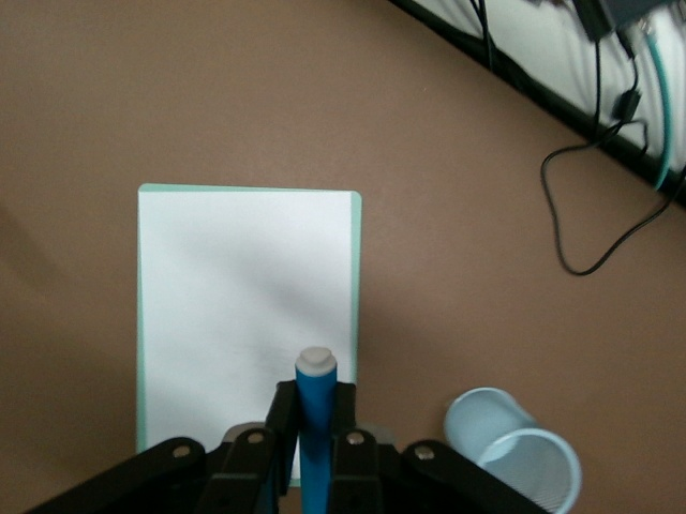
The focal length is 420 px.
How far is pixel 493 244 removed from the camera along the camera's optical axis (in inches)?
16.87

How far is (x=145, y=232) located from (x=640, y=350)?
1.746 feet

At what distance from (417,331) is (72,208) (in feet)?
1.210

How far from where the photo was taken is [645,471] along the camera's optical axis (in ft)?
1.474

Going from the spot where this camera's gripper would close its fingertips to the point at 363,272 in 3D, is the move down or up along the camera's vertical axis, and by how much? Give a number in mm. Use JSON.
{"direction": "up", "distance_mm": 46}

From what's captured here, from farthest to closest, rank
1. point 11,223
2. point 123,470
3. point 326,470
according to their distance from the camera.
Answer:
point 11,223
point 326,470
point 123,470

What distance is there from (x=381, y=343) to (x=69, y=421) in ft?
1.080

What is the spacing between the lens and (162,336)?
16.45 inches

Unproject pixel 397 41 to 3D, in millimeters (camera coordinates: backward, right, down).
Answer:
(-413, 52, -219)

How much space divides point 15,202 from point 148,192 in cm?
13.1

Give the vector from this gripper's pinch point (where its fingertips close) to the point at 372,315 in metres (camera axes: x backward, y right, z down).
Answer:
(-0.264, 0.038, -0.002)

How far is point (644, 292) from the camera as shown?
438 mm

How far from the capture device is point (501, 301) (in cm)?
43.2

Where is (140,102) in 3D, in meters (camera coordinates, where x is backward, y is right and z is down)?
(-0.406, -0.202, -0.155)

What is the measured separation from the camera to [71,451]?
0.422 metres

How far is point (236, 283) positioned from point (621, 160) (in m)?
0.421

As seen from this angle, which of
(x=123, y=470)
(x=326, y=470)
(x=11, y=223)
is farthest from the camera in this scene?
(x=11, y=223)

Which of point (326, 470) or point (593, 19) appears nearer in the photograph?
point (326, 470)

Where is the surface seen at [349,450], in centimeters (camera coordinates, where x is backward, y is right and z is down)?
(-11.3, 0.1, 5.2)

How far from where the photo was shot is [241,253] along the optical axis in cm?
41.7

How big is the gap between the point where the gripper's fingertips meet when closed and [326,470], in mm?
29

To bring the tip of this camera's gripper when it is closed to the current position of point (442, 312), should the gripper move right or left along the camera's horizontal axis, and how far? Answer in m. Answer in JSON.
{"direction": "right", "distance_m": 0.111}

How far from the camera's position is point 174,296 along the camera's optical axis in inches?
16.38

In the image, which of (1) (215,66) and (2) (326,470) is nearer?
(2) (326,470)

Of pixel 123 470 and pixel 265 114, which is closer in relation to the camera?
pixel 123 470

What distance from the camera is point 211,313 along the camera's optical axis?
0.418 m

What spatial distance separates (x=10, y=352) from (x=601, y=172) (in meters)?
0.633
